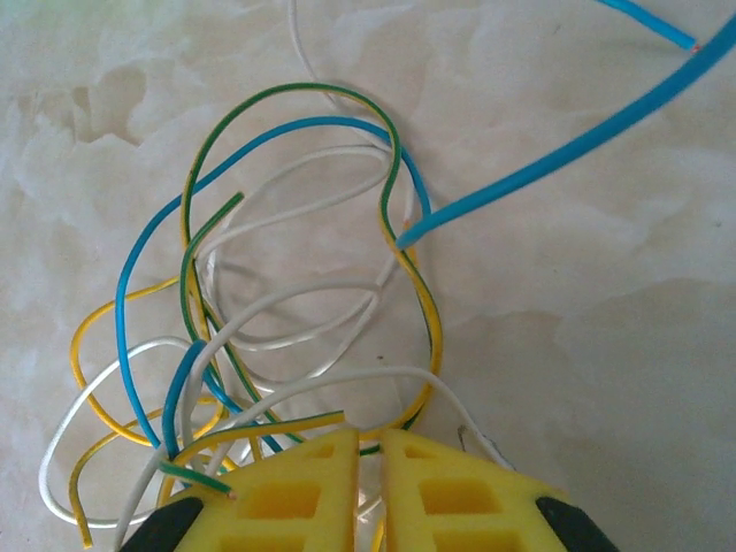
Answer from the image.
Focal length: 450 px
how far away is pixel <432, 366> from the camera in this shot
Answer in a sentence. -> In this image, the depth of pixel <432, 366> is roughly 96 mm.
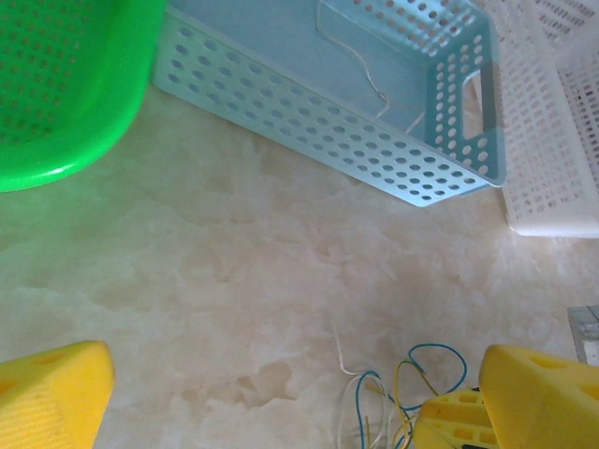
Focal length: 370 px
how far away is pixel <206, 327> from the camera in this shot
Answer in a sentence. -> In this image, the depth of pixel <206, 327> is roughly 243 mm.
